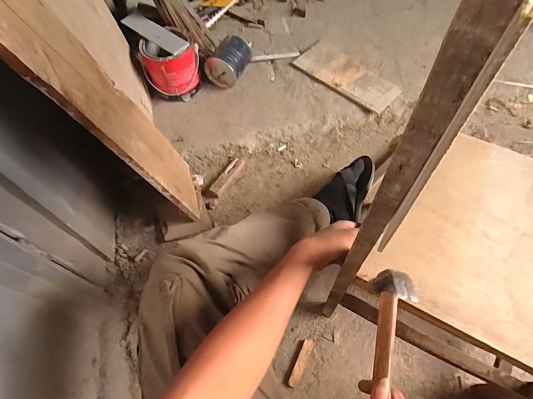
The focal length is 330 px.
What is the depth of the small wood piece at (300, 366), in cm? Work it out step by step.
Edge pixels: (310, 339), (291, 387)
Physical size ≈ 11.2 cm
Size in pixels = sqrt((310 - 291)^2 + (387 - 339)^2) = 52 px
Depth = focal length * physical size / size in pixels = 330 * 11.2 / 52 = 71.1 cm
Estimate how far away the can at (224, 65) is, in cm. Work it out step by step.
Edge pixels: (243, 39), (212, 83)
Physical size ≈ 17.4 cm
Size in pixels = sqrt((243 - 212)^2 + (83 - 39)^2) = 54 px
Depth = focal length * physical size / size in pixels = 330 * 17.4 / 54 = 106.3 cm
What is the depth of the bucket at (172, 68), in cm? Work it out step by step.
Edge pixels: (167, 26), (167, 99)
Physical size ≈ 22.0 cm
Size in pixels = 99 - 26 = 73 px
Depth = focal length * physical size / size in pixels = 330 * 22.0 / 73 = 99.5 cm
